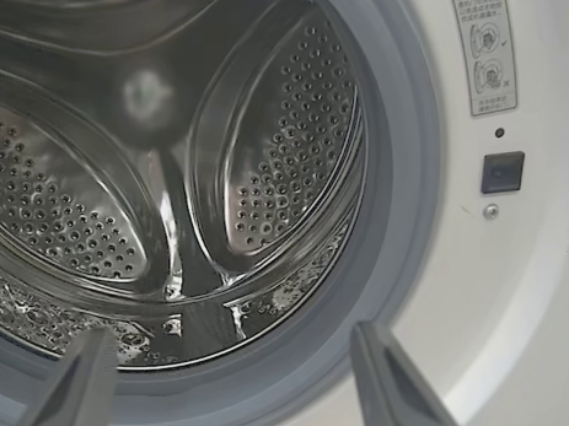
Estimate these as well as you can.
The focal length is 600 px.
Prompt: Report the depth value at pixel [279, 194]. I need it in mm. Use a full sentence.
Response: From where the picture was taken, pixel [279, 194] is about 710 mm away.

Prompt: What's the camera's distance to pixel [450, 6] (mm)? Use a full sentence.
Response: Looking through the camera, pixel [450, 6] is about 309 mm away.

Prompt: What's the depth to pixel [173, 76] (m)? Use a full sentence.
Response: Pixel [173, 76] has a depth from the camera of 0.626 m.

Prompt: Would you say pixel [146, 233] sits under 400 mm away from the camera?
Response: No.

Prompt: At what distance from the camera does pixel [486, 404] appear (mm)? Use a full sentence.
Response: The camera sees pixel [486, 404] at a depth of 390 mm.

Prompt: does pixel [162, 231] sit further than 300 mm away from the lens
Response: Yes.

